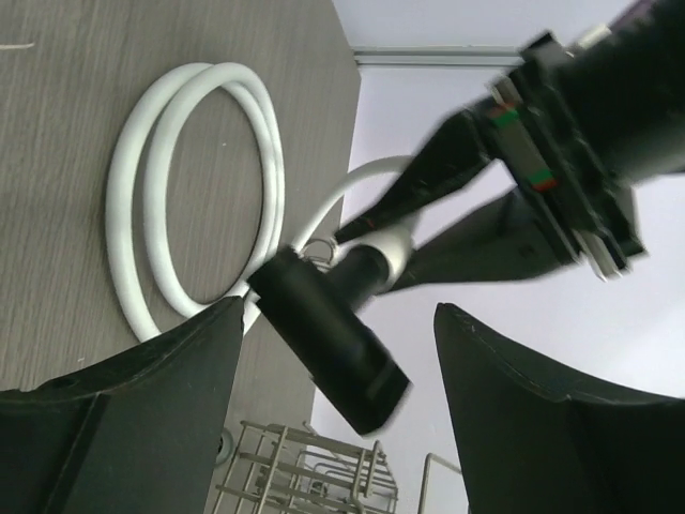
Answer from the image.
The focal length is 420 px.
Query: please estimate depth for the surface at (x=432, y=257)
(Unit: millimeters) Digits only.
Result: 174
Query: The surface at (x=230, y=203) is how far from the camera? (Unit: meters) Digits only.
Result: 0.39
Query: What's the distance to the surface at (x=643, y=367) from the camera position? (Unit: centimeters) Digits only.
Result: 66
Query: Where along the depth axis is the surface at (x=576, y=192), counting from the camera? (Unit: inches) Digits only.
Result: 5
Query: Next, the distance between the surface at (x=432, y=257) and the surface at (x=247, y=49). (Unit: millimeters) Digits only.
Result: 316
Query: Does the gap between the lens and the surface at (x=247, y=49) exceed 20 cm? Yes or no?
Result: yes
